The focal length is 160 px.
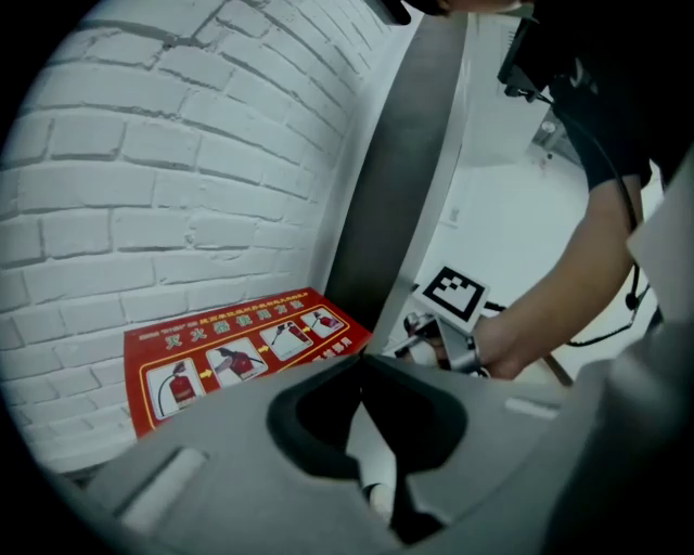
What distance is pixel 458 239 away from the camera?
2444mm

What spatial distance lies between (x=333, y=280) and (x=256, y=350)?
0.31m

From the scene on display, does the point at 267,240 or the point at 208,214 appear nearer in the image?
the point at 208,214

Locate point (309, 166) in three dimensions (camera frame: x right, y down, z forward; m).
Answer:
(-0.088, -0.244, 0.319)

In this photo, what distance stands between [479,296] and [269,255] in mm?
367

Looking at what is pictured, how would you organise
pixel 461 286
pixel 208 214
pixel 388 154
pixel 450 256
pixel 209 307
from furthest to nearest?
pixel 450 256 → pixel 388 154 → pixel 209 307 → pixel 208 214 → pixel 461 286

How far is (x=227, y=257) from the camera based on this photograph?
257 mm

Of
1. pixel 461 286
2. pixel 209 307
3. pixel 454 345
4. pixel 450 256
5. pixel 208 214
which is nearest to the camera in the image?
pixel 454 345

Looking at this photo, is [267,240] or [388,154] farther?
[388,154]

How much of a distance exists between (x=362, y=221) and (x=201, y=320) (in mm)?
396

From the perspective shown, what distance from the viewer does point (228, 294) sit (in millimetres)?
282

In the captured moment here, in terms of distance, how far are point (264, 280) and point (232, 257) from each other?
0.09 meters

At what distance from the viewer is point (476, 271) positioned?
2.34 metres

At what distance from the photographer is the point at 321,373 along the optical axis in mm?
78

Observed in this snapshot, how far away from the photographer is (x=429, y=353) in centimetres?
13.6

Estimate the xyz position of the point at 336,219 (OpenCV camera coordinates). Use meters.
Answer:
(-0.036, -0.160, 0.448)

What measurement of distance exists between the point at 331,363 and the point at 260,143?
342mm

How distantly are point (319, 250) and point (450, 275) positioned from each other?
35.6 cm

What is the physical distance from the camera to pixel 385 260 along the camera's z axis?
15.58 inches

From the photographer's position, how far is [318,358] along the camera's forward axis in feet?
0.71

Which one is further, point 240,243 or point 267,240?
point 267,240

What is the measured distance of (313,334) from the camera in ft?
0.83

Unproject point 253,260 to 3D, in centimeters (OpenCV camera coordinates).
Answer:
(-19.6, -3.1, 30.5)
